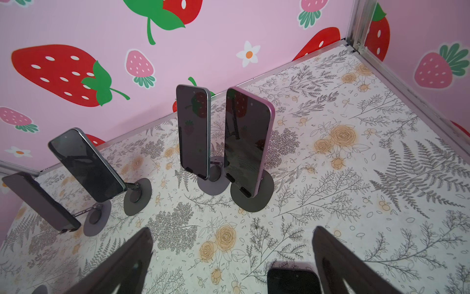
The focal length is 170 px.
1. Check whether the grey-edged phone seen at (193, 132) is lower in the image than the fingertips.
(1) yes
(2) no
(2) no
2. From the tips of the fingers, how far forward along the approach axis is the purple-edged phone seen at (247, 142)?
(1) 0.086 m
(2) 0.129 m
(2) 0.129 m
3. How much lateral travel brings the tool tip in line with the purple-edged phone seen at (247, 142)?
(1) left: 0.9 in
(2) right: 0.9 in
(2) right: 0.9 in
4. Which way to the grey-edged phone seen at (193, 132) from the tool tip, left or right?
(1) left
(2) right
(1) left
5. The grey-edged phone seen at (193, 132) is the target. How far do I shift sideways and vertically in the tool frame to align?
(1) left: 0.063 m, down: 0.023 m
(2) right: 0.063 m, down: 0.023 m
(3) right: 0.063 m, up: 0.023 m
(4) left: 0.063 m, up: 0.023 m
(1) left: 0.063 m, down: 0.023 m
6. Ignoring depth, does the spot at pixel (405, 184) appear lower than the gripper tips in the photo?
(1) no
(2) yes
(1) no
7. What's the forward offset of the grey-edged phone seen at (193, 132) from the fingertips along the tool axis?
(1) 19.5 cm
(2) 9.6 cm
(1) 19.5 cm
